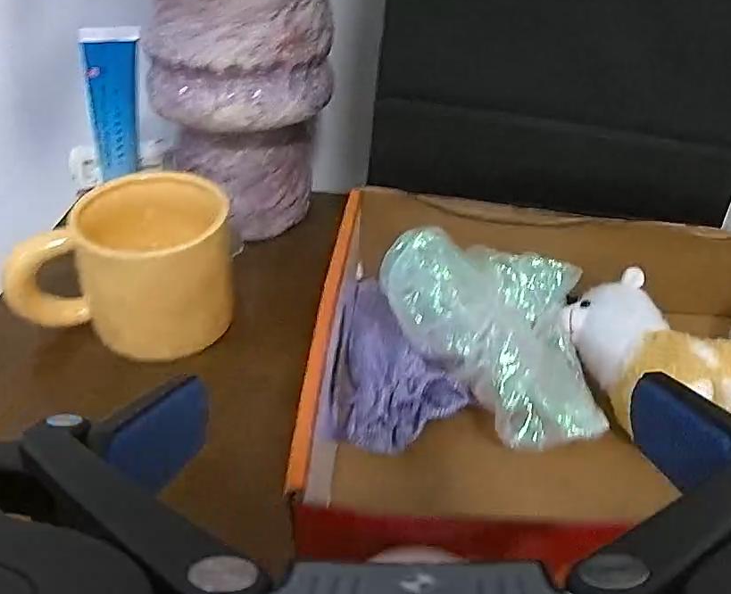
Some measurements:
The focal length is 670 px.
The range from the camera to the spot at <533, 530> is 23.0 centimeters.
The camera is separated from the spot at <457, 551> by 24.0 centimeters.
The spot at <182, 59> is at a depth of 38.5 centimeters.
